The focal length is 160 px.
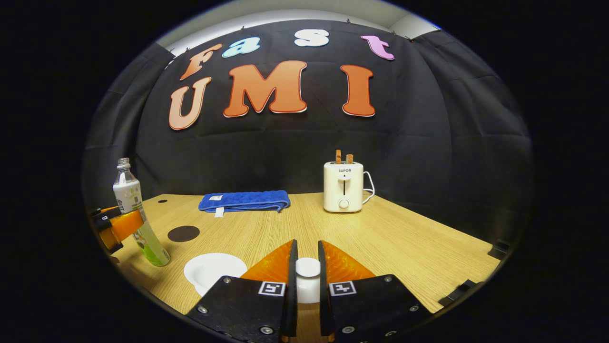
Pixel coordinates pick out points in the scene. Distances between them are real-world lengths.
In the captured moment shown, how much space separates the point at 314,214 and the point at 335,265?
421mm

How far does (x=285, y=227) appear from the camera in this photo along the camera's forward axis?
1.337ft

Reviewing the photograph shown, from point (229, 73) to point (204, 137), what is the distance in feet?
1.40

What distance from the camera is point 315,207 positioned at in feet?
1.88

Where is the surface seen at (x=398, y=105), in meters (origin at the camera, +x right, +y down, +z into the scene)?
(0.585, -0.499, 0.727)

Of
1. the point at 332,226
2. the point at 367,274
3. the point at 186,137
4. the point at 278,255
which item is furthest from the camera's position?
the point at 186,137

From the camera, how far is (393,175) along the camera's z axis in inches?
30.94

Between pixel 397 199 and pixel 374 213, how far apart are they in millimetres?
423

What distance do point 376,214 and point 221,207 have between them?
1.861 ft

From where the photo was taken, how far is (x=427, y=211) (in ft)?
2.12

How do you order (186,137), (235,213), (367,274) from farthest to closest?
(186,137), (235,213), (367,274)

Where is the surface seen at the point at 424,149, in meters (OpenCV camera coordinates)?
(0.658, -0.165, 0.647)

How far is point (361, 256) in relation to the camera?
249 millimetres

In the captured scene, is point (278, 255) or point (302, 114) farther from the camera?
point (302, 114)

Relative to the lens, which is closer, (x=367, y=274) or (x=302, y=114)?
(x=367, y=274)

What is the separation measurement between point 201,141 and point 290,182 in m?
0.53

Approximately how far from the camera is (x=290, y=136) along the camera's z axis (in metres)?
0.71

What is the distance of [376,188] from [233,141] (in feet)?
2.73

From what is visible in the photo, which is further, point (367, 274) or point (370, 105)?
point (370, 105)

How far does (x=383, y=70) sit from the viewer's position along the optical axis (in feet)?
2.20

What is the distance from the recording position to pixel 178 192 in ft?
2.20

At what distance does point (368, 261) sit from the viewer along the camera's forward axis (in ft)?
0.75

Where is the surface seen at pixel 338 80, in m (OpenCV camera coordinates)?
(0.183, -0.585, 0.664)
